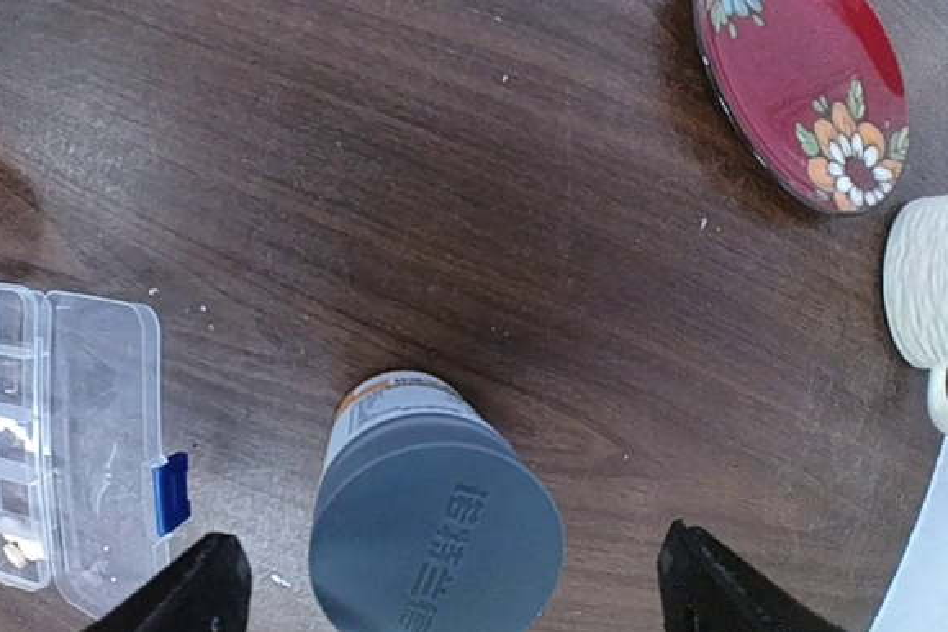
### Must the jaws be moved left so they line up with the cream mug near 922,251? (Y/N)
N

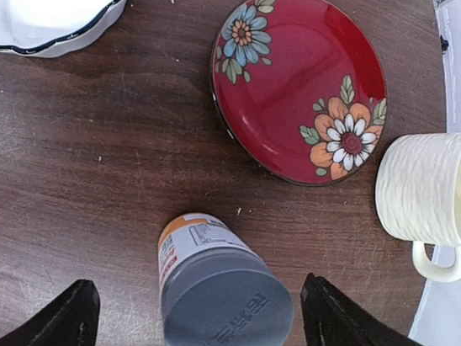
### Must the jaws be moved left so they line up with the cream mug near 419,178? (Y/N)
N

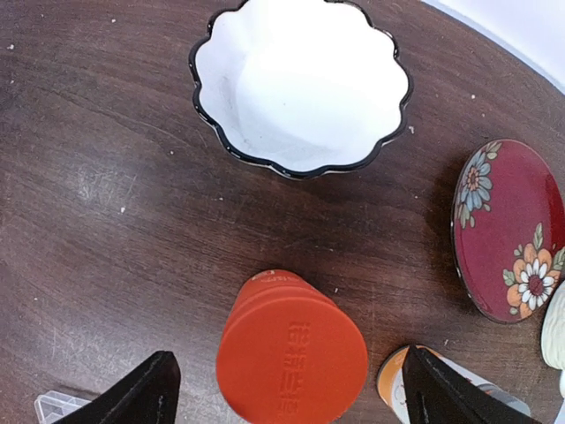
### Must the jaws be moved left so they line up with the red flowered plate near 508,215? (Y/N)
N

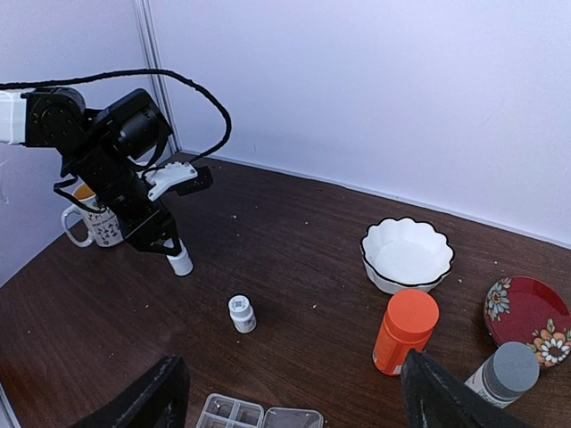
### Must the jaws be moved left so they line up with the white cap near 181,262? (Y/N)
Y

